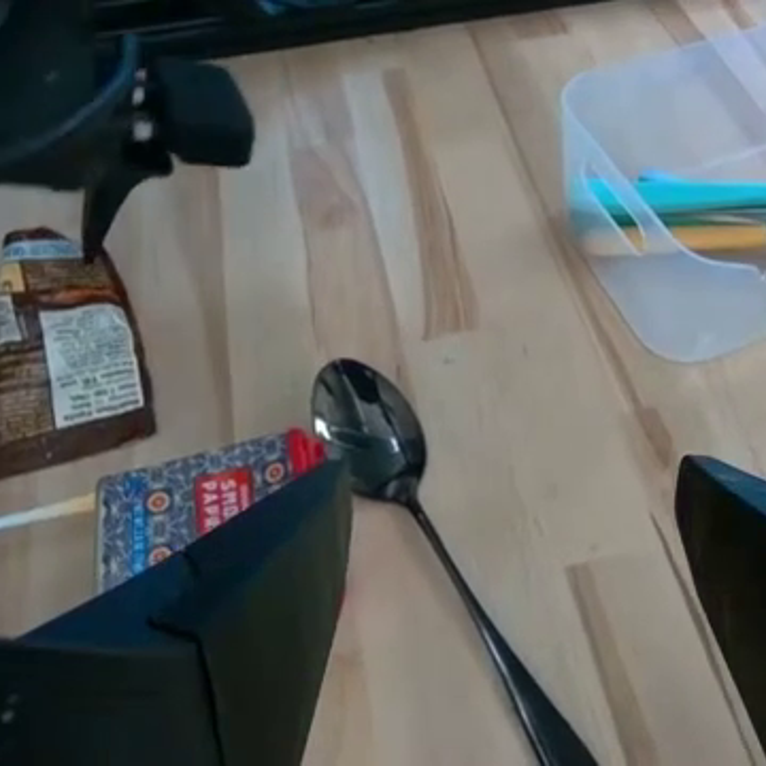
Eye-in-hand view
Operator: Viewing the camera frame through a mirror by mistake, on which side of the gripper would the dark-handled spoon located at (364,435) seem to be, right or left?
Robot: right
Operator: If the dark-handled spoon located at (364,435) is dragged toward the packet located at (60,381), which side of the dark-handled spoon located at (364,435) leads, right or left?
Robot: left
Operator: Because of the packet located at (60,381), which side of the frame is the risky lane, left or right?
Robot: left
